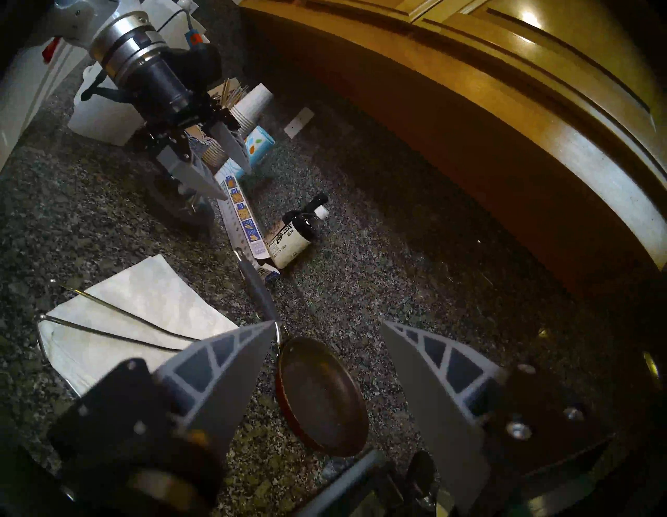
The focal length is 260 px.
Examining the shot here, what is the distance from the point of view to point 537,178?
27.4 centimetres

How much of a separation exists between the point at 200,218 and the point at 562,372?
724mm

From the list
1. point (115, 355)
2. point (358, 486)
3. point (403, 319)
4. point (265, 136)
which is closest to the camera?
point (115, 355)

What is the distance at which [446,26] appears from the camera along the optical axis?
0.28 metres

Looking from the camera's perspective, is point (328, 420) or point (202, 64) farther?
point (328, 420)

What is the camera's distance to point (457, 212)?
20.42 inches

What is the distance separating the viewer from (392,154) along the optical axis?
2.059 feet

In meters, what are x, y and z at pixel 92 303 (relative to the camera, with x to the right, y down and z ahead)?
(-0.224, 0.045, 0.205)

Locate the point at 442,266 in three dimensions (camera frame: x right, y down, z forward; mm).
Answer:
(232, 20, 511)

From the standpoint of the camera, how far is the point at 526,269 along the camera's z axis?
432 mm

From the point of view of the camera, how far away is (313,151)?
77.0 centimetres

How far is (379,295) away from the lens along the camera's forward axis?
561 mm

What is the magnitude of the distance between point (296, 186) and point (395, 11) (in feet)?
1.68

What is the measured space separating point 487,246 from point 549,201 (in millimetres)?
197

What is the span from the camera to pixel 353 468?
0.36 meters

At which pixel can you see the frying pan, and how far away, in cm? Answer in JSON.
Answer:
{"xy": [321, 393], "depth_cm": 43.2}

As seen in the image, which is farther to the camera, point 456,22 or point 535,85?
point 456,22

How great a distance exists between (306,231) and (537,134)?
0.45 meters
